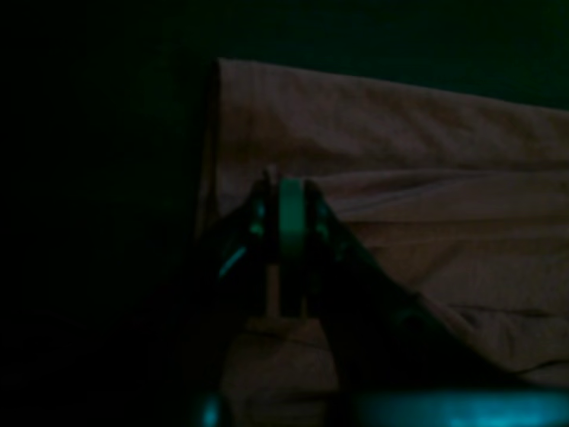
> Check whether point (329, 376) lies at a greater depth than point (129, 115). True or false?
True
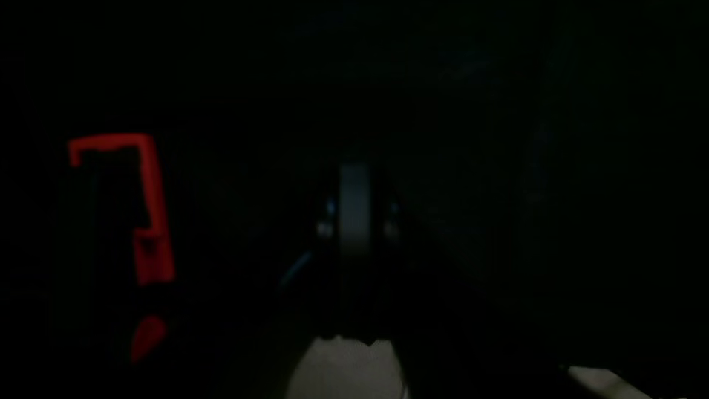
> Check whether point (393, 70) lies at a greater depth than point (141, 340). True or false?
True
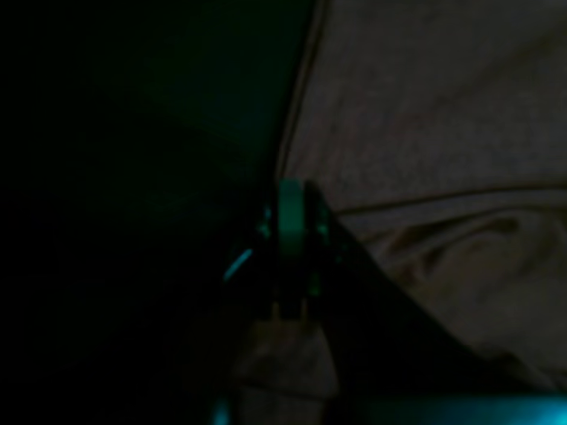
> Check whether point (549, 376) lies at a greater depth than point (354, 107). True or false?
True
